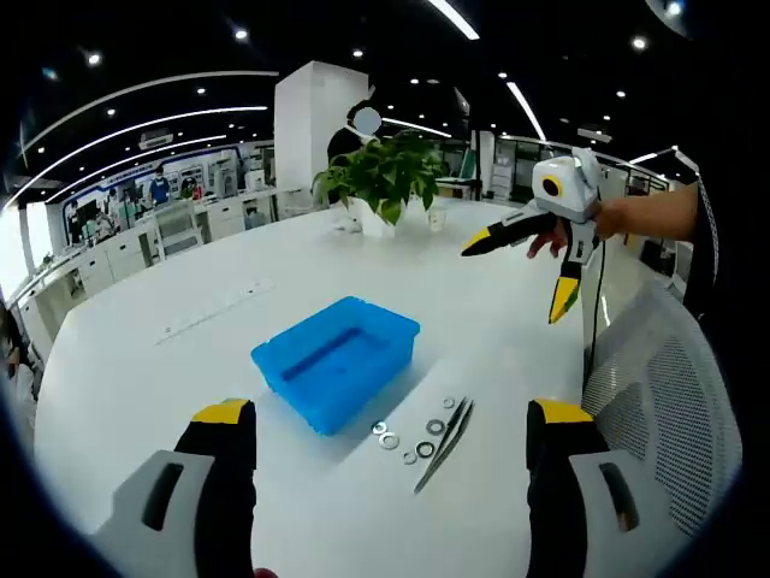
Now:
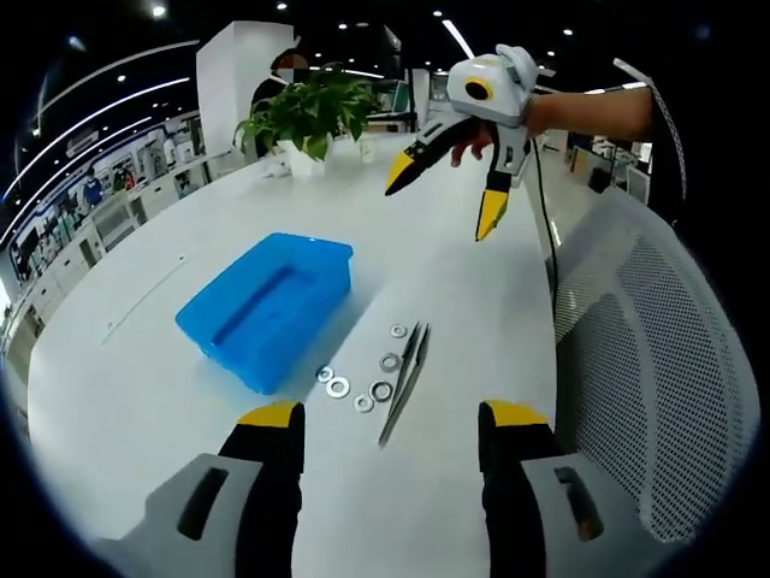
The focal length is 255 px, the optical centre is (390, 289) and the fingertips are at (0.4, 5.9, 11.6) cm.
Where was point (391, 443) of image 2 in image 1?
[425, 491]
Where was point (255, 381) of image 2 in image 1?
[323, 424]
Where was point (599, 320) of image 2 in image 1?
[620, 408]
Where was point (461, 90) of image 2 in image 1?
[539, 187]
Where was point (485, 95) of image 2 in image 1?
[556, 191]
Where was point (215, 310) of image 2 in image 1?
[289, 353]
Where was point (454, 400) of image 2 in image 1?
[483, 464]
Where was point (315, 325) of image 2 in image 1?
[377, 386]
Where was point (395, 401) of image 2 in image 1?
[435, 459]
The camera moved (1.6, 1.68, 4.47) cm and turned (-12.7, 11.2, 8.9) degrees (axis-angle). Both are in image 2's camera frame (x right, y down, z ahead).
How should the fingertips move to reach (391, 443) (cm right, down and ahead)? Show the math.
In image 1: (425, 491)
Lens distortion: too large to triangulate
Depth ≈ 15.9 cm
Right of the camera ≈ 0.1 cm
Down from the camera ≈ 11.1 cm
Offset = (right, down, depth) - fingertips = (0.1, 11.1, 15.9) - (0.4, 5.9, 11.6) = (-0.3, 5.2, 4.3) cm
Between the fingers? no
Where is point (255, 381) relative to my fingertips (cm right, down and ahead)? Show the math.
In image 1: (323, 424)
Lens distortion: too large to triangulate
Depth ≈ 16.4 cm
Right of the camera ≈ -10.2 cm
Down from the camera ≈ 6.9 cm
Offset = (right, down, depth) - fingertips = (-10.2, 6.9, 16.4) - (0.4, 5.9, 11.6) = (-10.6, 1.0, 4.8) cm
Between the fingers? no
